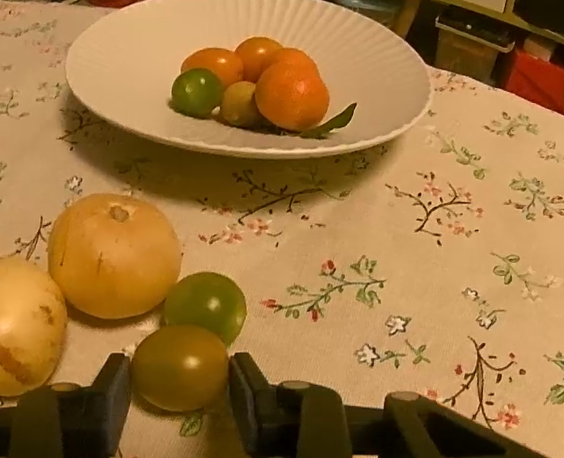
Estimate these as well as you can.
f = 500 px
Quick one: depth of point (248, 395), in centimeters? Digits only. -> 11.4
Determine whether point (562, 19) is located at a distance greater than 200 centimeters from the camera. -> no
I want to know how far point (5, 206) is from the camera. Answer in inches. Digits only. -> 8.8
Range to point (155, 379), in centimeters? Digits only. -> 14.0
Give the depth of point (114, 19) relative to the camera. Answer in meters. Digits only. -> 0.302
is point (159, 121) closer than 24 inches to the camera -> yes
